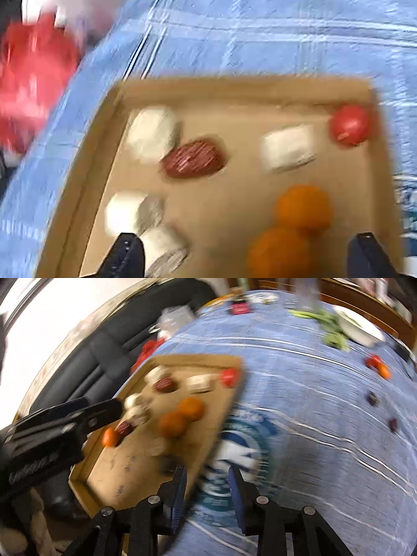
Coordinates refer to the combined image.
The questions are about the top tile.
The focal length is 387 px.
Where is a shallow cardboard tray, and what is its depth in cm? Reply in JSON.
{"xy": [98, 167], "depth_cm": 27.1}
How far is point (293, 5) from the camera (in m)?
0.358
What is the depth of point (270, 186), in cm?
26.5
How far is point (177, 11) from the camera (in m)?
0.377
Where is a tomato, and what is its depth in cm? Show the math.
Location: (349, 125)
Opposite edges: (346, 147), (353, 104)
Span in pixels = √((353 − 346)² + (147 − 104)²) = 44 px
True span ≈ 3.1 cm
Depth = focal length × true span / span in pixels = 387 × 3.1 / 44 = 27.3 cm
